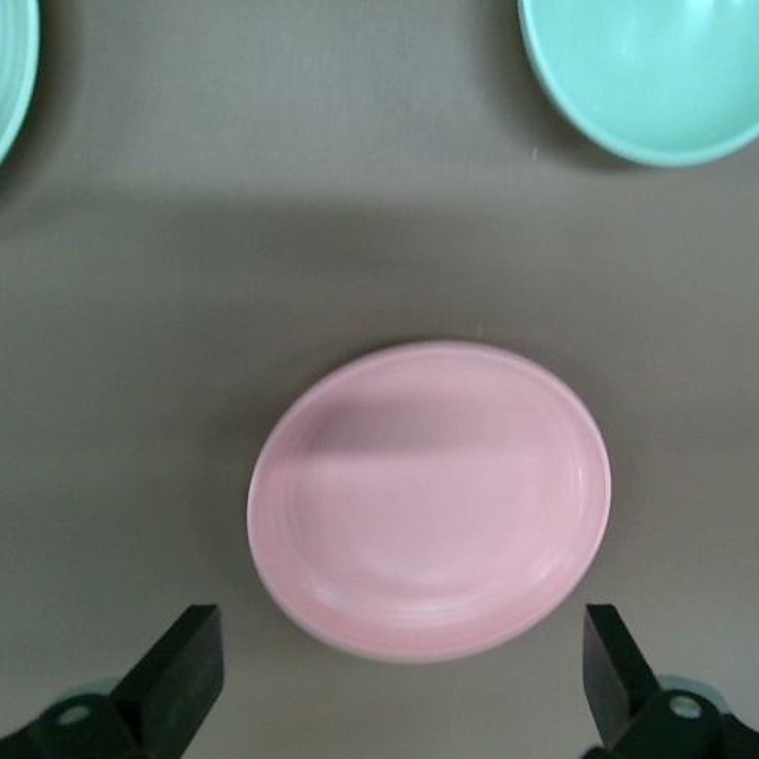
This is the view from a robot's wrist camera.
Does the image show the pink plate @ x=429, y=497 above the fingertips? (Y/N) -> Y
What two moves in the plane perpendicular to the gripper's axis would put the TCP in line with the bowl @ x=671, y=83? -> right by 0.115 m, up by 0.191 m
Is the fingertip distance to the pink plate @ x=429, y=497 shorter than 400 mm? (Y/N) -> Y
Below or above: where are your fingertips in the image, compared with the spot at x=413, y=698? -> above
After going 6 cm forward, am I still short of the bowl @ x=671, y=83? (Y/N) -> Y
